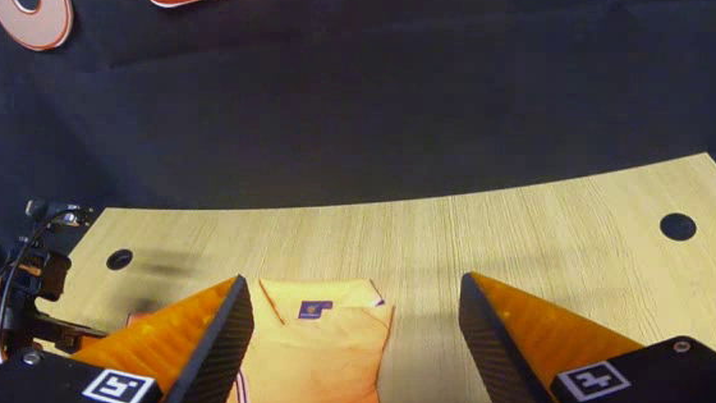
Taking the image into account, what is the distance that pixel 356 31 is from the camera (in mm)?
386

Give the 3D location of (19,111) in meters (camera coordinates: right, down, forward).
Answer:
(-0.626, -0.143, 0.552)

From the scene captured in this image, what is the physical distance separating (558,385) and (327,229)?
1.732 feet

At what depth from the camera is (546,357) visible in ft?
0.311

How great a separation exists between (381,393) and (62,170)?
0.723 meters

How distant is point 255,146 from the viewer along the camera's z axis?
548mm

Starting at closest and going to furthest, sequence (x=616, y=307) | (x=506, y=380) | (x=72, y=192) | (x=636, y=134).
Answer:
(x=506, y=380), (x=616, y=307), (x=636, y=134), (x=72, y=192)

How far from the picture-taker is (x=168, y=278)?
565 millimetres

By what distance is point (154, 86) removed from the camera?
47.7cm

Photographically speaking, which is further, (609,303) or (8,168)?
(8,168)

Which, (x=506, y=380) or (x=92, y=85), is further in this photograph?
(x=92, y=85)

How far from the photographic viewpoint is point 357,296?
19.09 inches

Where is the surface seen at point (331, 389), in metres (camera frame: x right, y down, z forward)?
(-0.025, 0.229, 0.393)

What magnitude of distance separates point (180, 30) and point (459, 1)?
0.313 metres

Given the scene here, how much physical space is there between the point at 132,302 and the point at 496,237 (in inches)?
20.57

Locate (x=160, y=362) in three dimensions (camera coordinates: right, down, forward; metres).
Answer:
(-0.051, 0.053, 0.095)

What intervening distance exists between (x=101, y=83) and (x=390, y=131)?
41.8 cm

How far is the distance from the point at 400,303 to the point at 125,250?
0.470 m

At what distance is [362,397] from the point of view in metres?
0.381

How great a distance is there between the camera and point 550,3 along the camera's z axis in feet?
1.085

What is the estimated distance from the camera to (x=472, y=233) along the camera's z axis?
53.2 centimetres

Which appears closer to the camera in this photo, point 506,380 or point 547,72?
point 506,380

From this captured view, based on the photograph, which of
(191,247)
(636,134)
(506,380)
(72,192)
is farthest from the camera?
(72,192)
